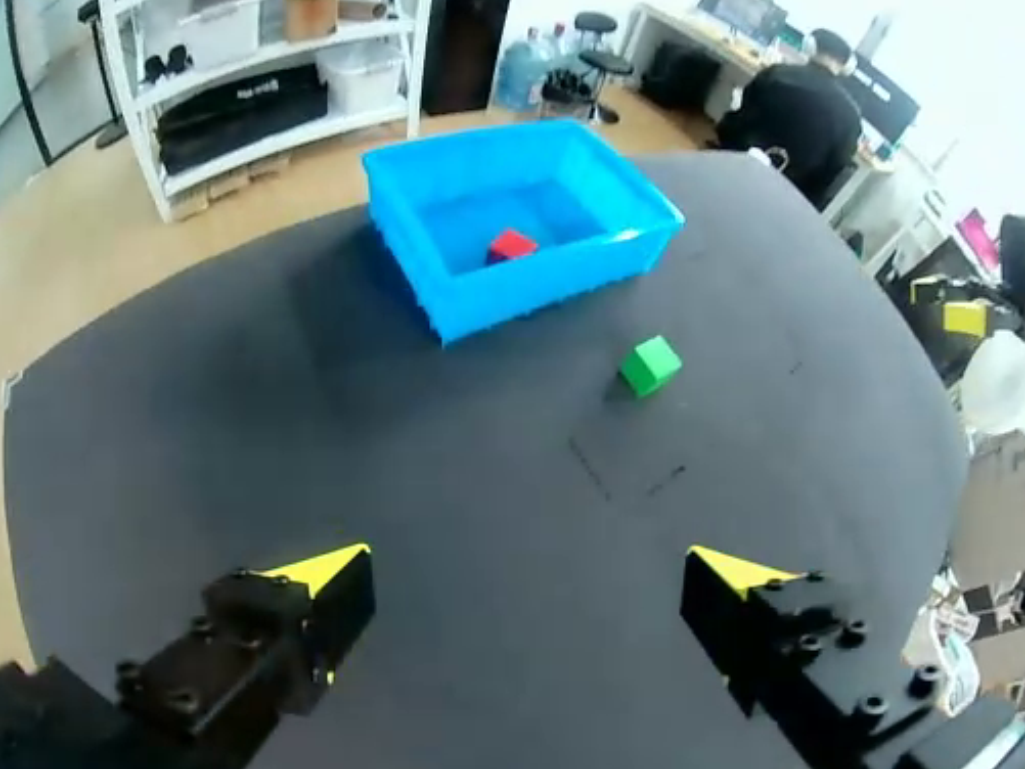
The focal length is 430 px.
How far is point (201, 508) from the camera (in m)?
0.217
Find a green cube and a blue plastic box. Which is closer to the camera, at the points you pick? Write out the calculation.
Green cube: pixel (655, 360), depth ≈ 30.6 cm
Blue plastic box: pixel (545, 181), depth ≈ 42.0 cm
Compare the depths: 30.6 < 42.0
Answer: green cube
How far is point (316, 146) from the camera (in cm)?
142.8
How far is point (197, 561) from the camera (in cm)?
20.0
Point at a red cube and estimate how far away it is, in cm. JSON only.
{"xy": [510, 244], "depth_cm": 32.3}
